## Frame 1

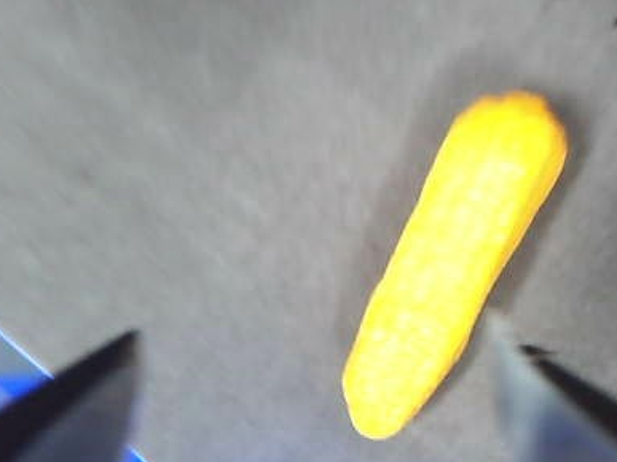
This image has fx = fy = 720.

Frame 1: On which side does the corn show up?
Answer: right
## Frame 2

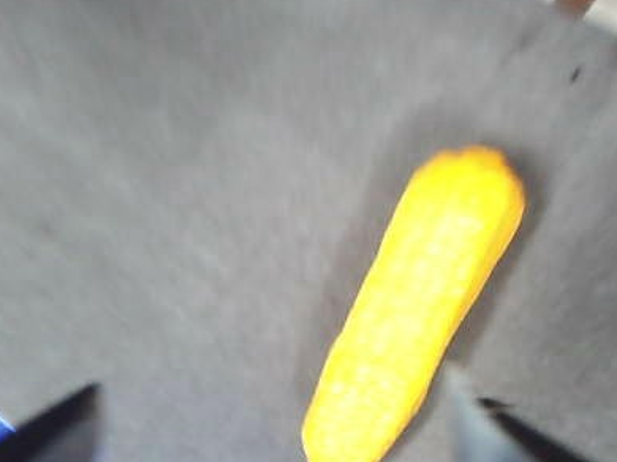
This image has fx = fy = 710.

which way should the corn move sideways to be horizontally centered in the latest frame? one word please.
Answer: left
